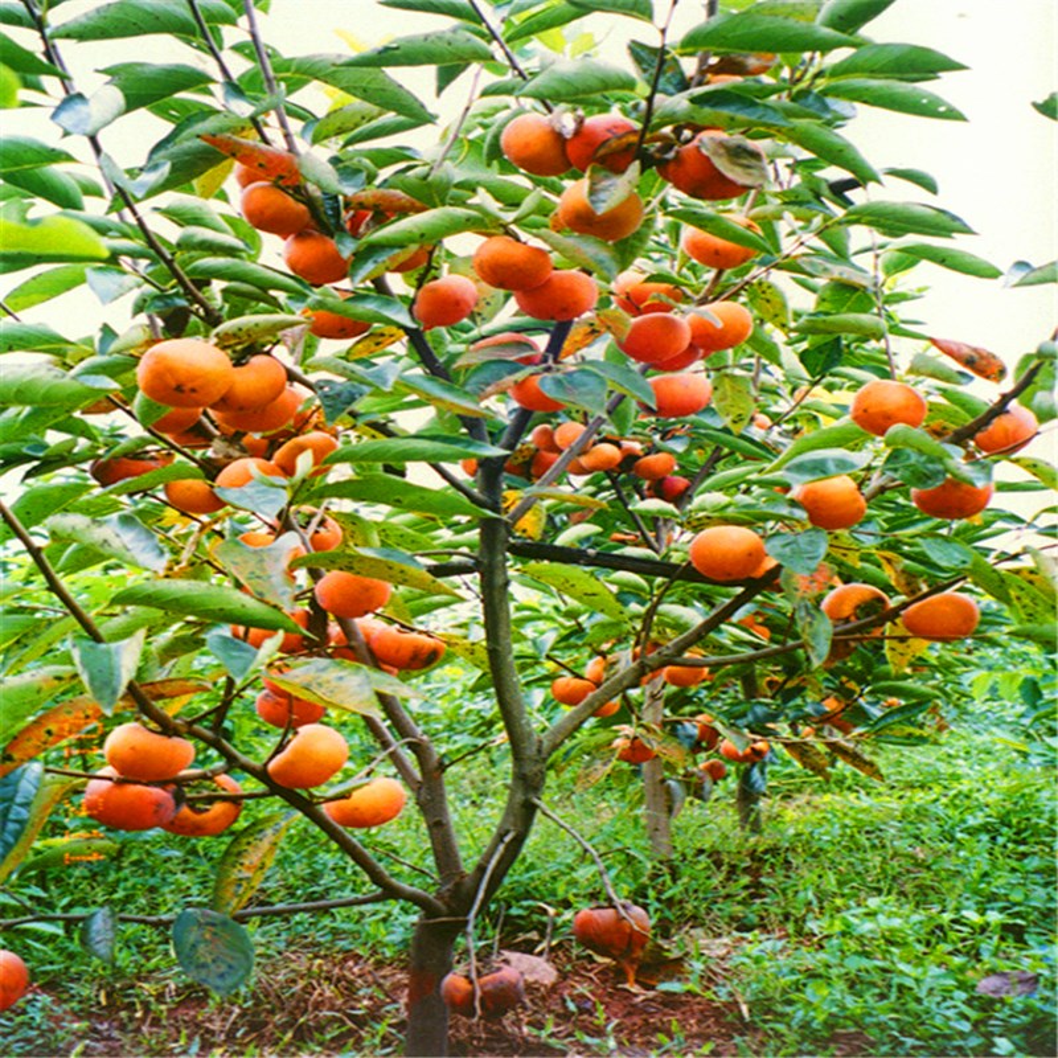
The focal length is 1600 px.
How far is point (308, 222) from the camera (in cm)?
151.4
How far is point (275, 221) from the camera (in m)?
1.496
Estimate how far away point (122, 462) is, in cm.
158.9
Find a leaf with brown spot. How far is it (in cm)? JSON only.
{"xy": [972, 359], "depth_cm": 156.4}
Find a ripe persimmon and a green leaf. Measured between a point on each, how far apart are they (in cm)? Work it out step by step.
Ripe persimmon: at (698, 171), depth ≈ 139.0 cm
Green leaf: at (206, 603), depth ≈ 126.6 cm
Gap across the image ≈ 54.5 cm
Depth gap = 139.0 − 126.6 = 12.4 cm
Total distance = √(gap across the image² + depth gap²) = √(54.5² + 12.4²) = 55.9 cm
